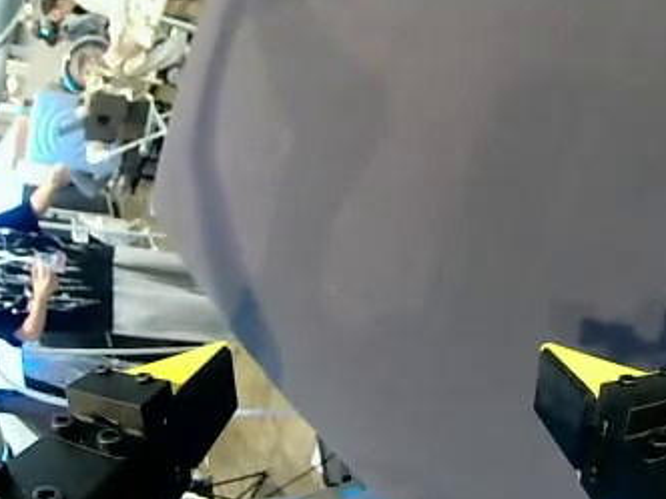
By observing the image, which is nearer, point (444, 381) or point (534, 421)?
point (534, 421)

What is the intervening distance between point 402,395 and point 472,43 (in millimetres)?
321

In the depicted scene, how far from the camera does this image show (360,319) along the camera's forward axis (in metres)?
0.413

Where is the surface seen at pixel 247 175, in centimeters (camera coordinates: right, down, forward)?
(-12.6, -10.6, 60.2)

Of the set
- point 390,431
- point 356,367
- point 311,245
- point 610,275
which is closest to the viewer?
point 610,275

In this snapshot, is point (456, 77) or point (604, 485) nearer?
point (604, 485)

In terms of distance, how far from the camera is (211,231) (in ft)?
2.291

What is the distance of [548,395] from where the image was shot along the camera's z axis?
0.320ft

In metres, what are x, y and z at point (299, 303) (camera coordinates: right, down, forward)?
(-0.039, 0.064, 0.492)

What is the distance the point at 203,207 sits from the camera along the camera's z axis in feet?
2.399

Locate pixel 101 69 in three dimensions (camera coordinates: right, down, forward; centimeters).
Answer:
(-180.2, -127.9, 263.6)

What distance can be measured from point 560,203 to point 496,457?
0.675ft

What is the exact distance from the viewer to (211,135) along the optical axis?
72.3cm

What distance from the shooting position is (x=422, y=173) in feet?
1.170

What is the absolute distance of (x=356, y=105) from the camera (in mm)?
425

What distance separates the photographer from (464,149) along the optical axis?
32.3cm

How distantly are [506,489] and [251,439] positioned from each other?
221.4cm

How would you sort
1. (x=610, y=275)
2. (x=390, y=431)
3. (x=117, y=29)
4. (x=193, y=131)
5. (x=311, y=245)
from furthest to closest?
(x=117, y=29)
(x=193, y=131)
(x=311, y=245)
(x=390, y=431)
(x=610, y=275)

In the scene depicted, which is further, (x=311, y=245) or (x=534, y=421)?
(x=311, y=245)

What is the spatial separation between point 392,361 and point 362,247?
11.5 centimetres

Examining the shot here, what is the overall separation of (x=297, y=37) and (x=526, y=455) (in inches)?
21.78

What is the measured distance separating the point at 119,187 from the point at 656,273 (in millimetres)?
4815

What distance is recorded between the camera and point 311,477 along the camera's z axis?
69.07 inches
